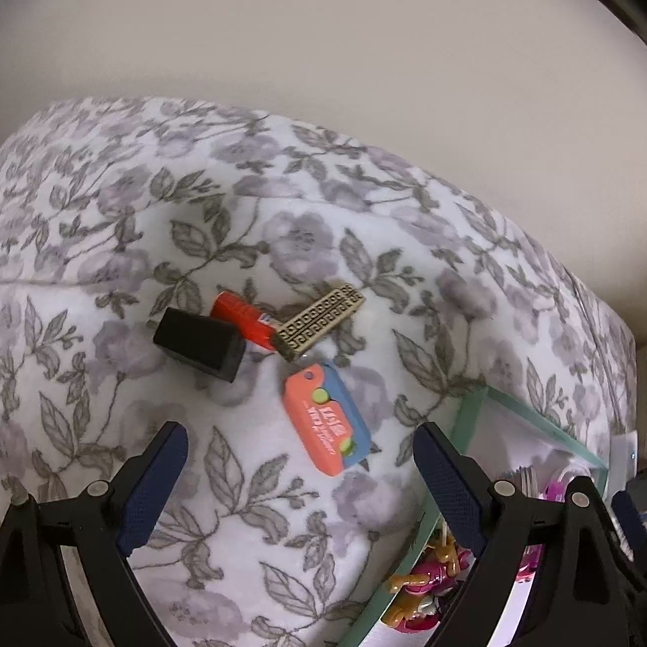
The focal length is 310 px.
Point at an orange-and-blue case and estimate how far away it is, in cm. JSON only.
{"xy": [326, 419], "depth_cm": 18.6}
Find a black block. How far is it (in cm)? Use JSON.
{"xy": [200, 345], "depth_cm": 17.6}
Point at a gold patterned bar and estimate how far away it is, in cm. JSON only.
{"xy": [321, 320], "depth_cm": 20.1}
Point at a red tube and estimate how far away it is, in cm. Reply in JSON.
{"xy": [244, 320], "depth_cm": 19.9}
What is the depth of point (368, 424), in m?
0.21
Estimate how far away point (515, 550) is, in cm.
4.3
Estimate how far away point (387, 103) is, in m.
0.27
